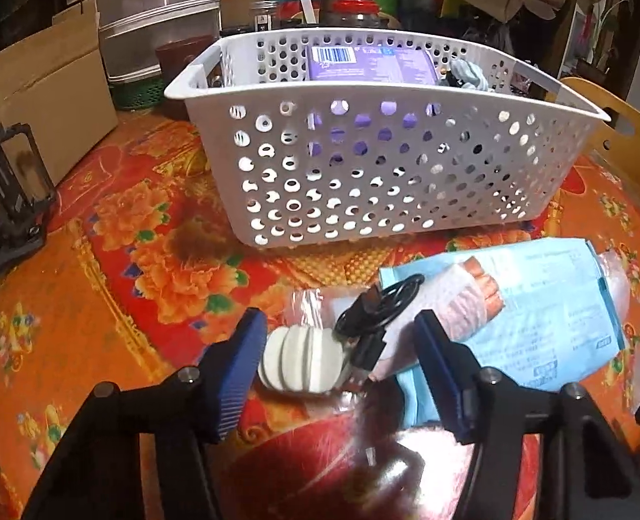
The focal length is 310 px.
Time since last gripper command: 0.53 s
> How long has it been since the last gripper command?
0.53 s
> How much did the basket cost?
The photo doesn't show a price for the basket, so I can't tell.
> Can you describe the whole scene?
A white perforated basket holding a purple package sits on a table with a colourful floral covering. In front of it are a light blue packet, a pinkish rolled item, a black coiled cable and some white round pieces, with black gripper jaws at the bottom of the view. A cardboard box and various containers are in the background.
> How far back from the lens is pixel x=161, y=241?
roughly 225 millimetres
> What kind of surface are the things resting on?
They are on a table with a shiny, red and orange floral covering.
